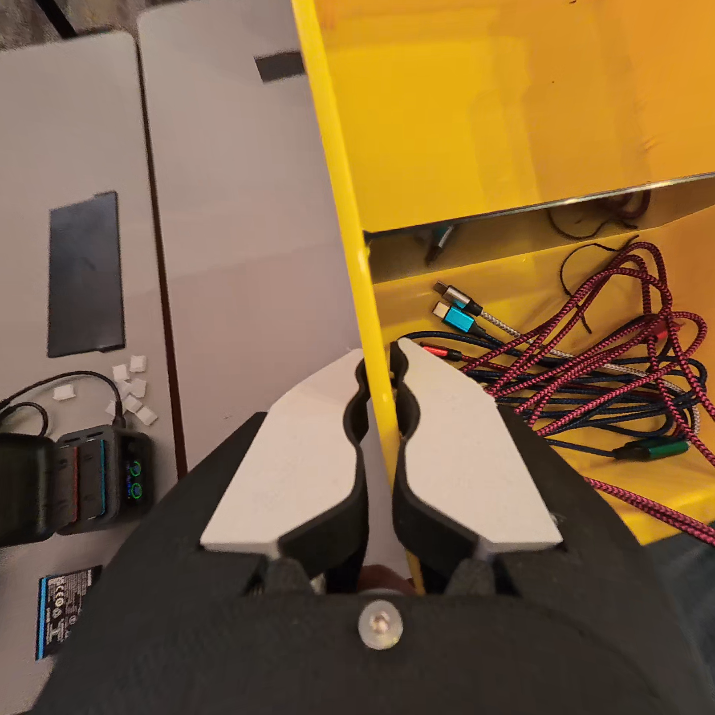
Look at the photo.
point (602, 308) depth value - 8.0 in.
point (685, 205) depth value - 6.7 in.
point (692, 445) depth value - 7.7 in.
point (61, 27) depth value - 53.4 in.
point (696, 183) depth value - 5.5 in.
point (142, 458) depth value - 12.5 in.
